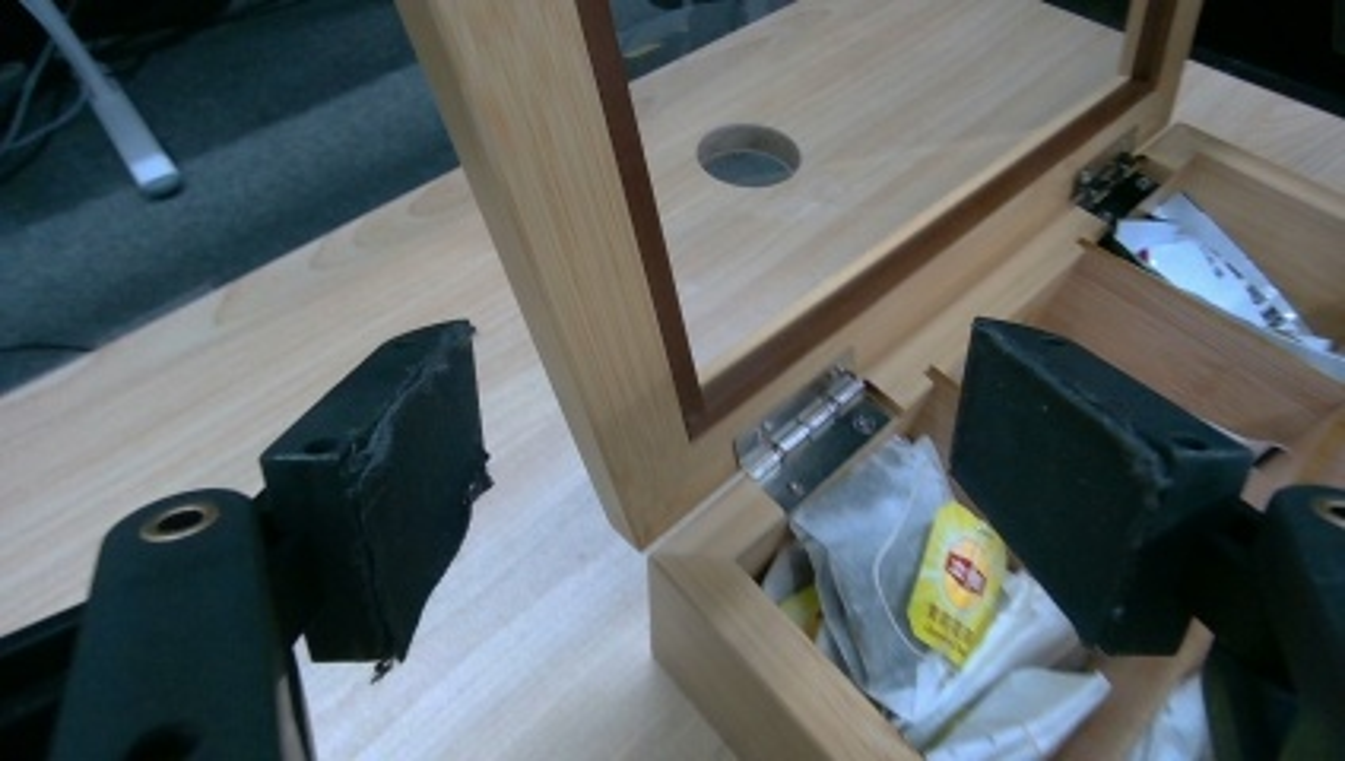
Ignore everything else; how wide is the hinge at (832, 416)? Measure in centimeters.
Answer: 1.9 cm
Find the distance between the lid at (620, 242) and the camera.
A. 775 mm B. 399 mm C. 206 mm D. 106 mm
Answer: D. 106 mm
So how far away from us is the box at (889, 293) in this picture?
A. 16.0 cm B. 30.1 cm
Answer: A. 16.0 cm
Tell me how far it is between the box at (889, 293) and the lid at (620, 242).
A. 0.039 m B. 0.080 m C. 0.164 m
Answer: B. 0.080 m
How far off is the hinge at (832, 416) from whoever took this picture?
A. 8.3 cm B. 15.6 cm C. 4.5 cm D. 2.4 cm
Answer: B. 15.6 cm
